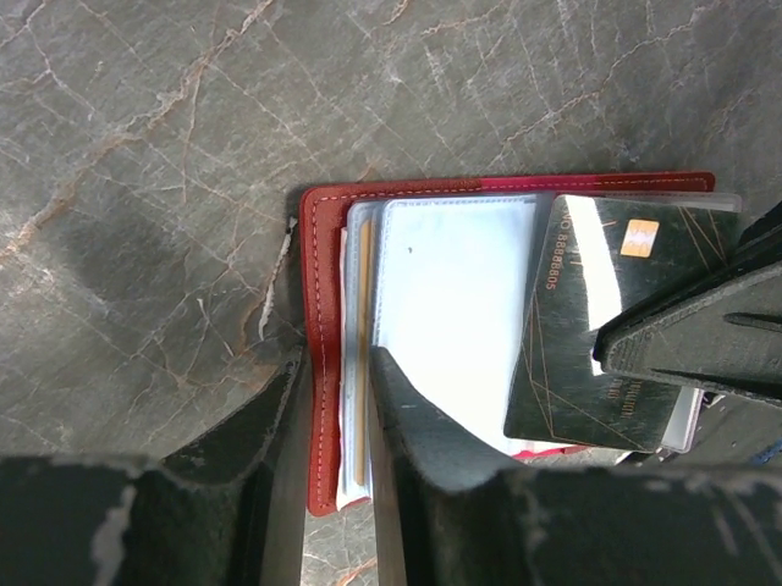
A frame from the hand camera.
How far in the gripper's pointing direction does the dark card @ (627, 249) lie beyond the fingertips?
0.030 m
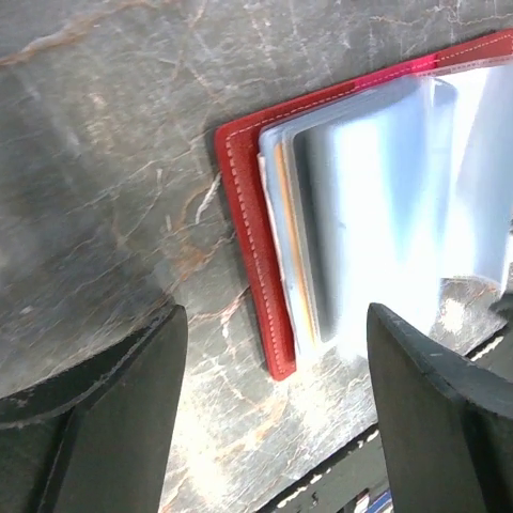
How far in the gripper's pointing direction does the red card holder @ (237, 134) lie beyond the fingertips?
0.037 m
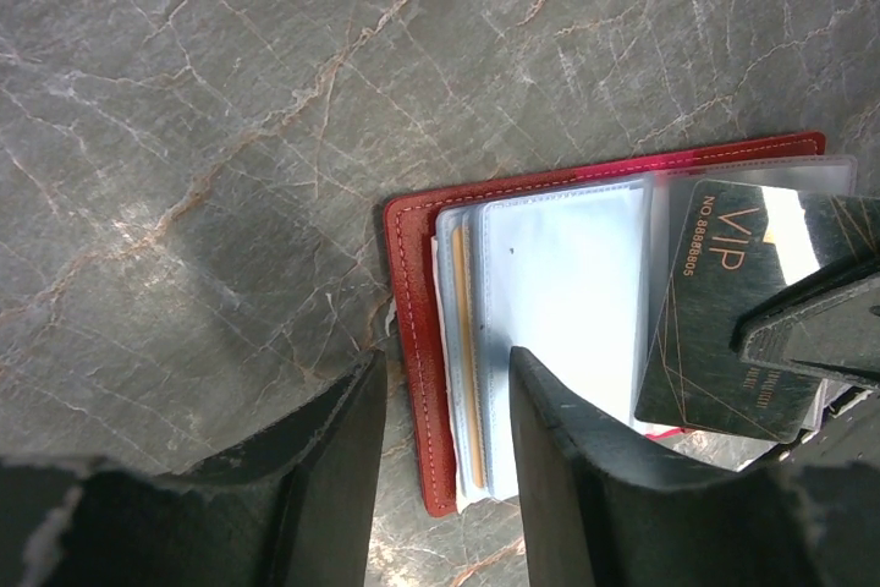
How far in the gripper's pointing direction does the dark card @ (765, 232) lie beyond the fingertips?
0.031 m
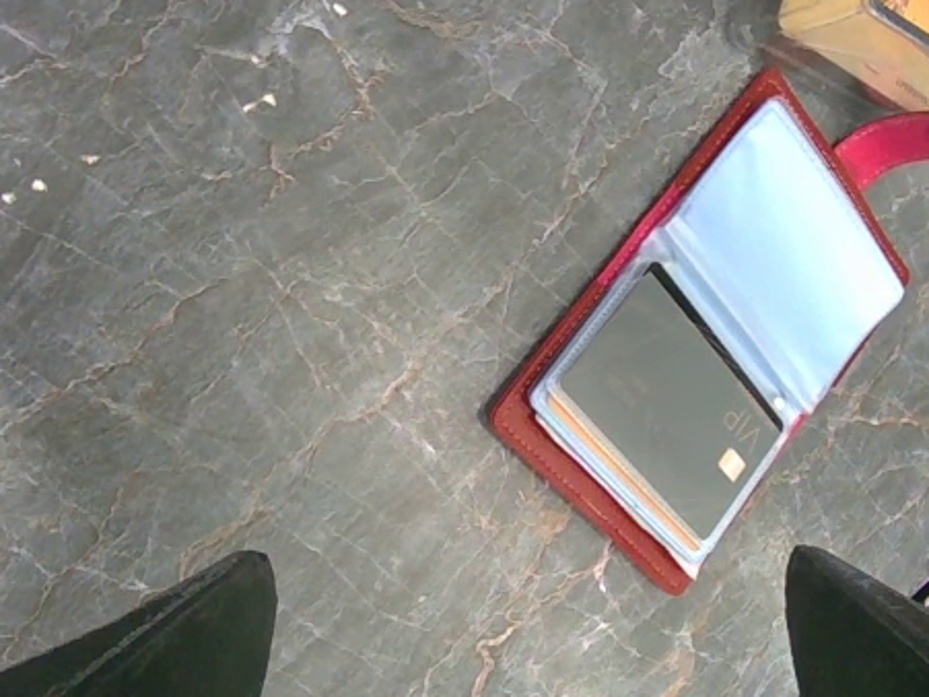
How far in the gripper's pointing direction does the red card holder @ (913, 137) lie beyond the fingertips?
0.221 m
